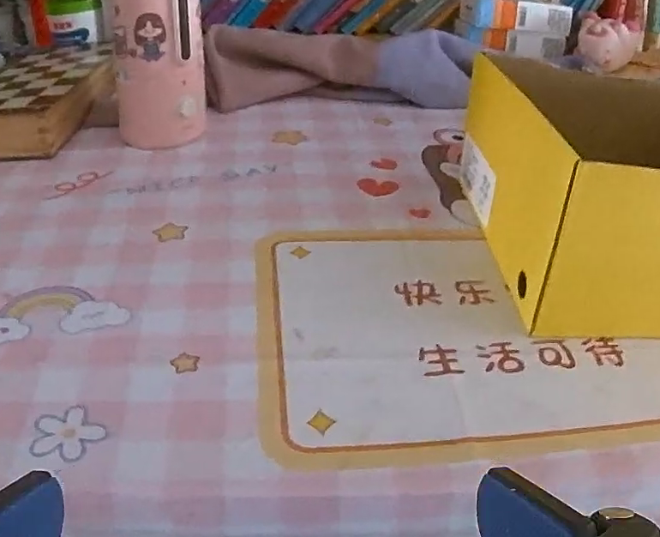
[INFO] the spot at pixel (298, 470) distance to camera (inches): 11.4
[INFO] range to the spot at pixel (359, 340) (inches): 14.6
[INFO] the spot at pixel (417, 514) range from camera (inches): 11.2
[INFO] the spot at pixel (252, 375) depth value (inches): 13.4
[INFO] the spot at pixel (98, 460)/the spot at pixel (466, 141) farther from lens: spot at pixel (466, 141)
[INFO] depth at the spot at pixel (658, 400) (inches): 13.4
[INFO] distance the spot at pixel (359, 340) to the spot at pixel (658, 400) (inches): 7.3
